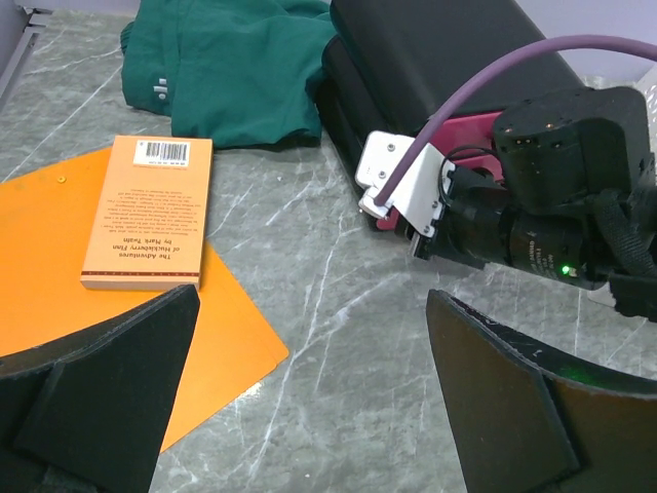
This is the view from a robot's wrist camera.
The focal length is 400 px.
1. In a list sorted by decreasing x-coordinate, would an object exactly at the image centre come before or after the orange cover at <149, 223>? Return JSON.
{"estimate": "before"}
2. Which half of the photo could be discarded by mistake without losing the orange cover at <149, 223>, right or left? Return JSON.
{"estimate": "right"}
